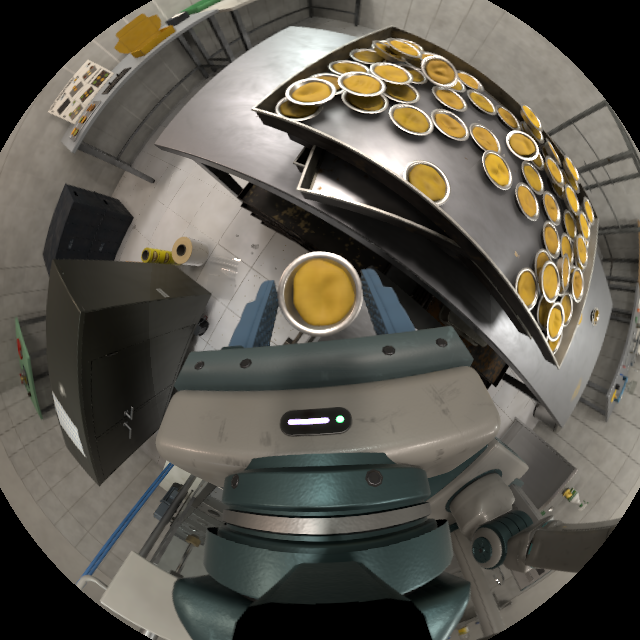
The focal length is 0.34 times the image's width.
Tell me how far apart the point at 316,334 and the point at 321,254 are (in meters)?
0.060

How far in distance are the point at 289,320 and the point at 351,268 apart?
6.1 centimetres

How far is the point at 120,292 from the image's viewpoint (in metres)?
0.526

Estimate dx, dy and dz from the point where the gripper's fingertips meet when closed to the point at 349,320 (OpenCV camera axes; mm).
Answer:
(23, 26, 1)

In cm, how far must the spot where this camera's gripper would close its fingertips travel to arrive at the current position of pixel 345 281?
2.0

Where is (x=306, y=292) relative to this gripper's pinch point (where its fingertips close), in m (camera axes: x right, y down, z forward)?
(-0.009, 0.005, 0.001)

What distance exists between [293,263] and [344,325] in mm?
60

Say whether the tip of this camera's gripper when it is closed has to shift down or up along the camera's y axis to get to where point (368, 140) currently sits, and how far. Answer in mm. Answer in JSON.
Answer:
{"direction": "up", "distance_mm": 203}

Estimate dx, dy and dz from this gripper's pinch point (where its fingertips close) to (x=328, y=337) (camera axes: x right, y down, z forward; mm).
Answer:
(14, 54, 184)

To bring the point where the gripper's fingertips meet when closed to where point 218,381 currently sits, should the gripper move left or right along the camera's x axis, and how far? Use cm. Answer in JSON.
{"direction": "left", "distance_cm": 3.4}

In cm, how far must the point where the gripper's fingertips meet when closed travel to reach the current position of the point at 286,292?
2.5

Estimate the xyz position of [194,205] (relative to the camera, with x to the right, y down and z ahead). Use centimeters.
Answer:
(-83.9, -76.5, 114.7)

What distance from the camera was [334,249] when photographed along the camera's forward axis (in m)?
0.723

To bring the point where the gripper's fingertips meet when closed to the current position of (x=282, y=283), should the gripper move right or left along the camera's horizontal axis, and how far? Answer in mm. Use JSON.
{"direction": "left", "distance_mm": 27}

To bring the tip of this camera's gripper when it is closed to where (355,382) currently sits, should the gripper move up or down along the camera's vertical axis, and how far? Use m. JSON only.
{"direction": "down", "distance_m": 0.045}

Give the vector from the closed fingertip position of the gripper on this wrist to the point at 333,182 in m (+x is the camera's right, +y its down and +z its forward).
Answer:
(0.019, -0.161, 0.092)

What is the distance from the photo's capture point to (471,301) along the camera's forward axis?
0.350 m

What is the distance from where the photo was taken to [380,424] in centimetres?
5.0

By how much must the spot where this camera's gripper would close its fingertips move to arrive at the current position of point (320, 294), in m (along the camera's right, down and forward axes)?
(0.001, 0.006, 0.002)

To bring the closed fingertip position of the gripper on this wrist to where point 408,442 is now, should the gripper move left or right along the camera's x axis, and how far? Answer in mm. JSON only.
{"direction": "right", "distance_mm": 23}
